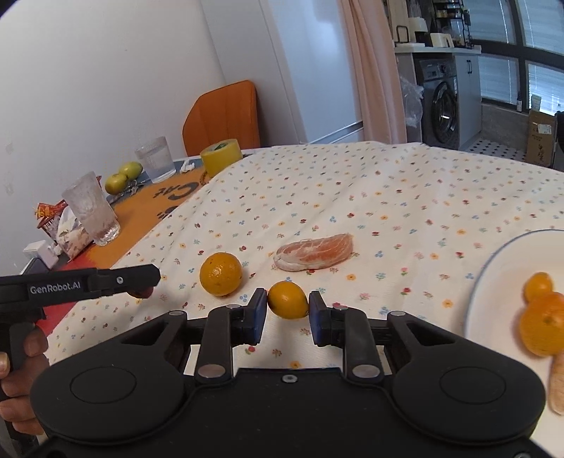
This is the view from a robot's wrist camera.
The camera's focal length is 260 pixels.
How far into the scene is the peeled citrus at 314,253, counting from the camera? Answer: around 22.1 centimeters
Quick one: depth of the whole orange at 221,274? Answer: around 21.7 centimeters
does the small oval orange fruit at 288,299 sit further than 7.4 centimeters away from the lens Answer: yes
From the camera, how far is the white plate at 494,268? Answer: around 13.5 centimeters
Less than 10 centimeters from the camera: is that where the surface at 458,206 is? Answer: no
